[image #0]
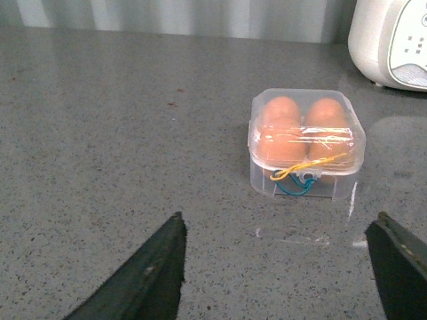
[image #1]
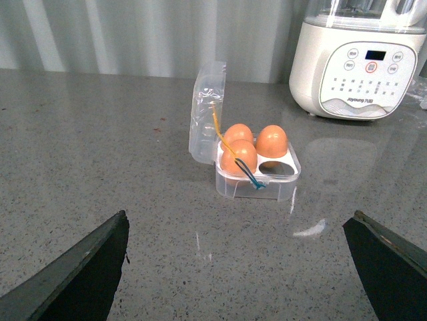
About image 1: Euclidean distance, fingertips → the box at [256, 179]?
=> 19.5 cm.
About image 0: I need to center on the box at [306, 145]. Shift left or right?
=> Right.
